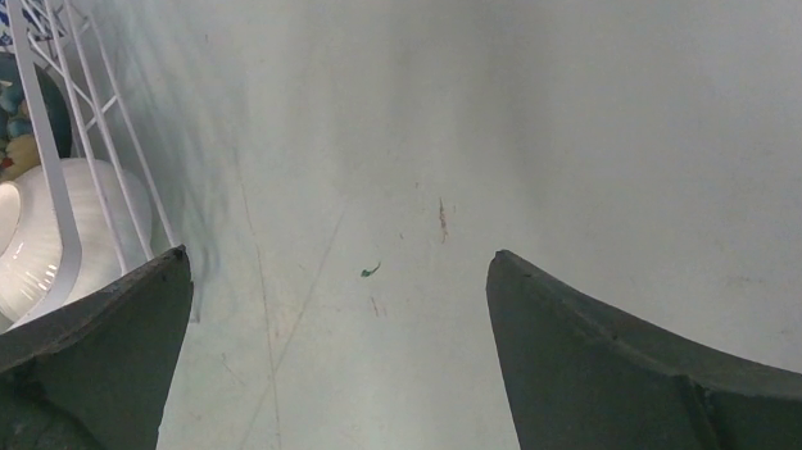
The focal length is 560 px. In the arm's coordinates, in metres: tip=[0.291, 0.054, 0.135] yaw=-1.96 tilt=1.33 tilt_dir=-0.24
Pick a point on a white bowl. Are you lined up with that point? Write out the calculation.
White bowl: at (16, 246)
Spot straight below the gripper: (485, 328)
Offset right in the picture ≈ -0.232 m
Offset up in the picture ≈ 0.053 m
Picture right, in the arm's axes = (cos(yaw), sin(yaw)) = (cos(-1.96), sin(-1.96)) = (-0.379, -0.925)
Picture up, in the arm's axes = (-sin(yaw), cos(yaw)) = (0.925, -0.379)
Move = offset right × picture right + offset up × picture up = -0.232 × (-0.379, -0.925) + 0.053 × (0.925, -0.379) = (0.137, 0.195) m
Target = tip + move = (0.291, 0.054) + (0.137, 0.195) = (0.428, 0.249) m
Distance to move = √(0.137² + 0.195²) = 0.238 m
Lined up (within 0.02 m)? 0.238 ≥ 0.02, so no
